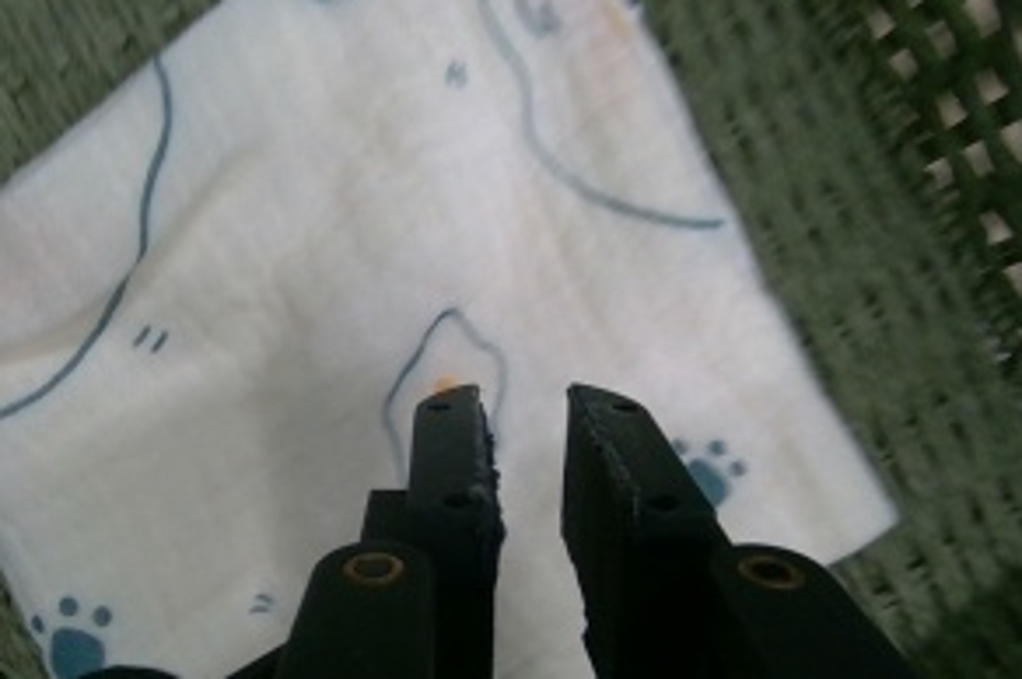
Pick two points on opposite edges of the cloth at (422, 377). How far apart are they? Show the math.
True size ≈ 15.0 cm
Edges: (24, 612), (727, 198)
Size in the image = sqrt((727 - 24)^2 + (612 - 198)^2) = 816 px
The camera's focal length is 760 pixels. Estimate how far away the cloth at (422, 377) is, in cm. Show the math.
Depth = focal length * true size / size in the image = 760 * 15.0 / 816 = 14.0 cm
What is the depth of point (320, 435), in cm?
13.5
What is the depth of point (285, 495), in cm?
13.6
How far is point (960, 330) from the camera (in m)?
0.170
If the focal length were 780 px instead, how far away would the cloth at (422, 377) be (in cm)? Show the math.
Depth = focal length * true size / size in the image = 780 * 15.0 / 816 = 14.3 cm
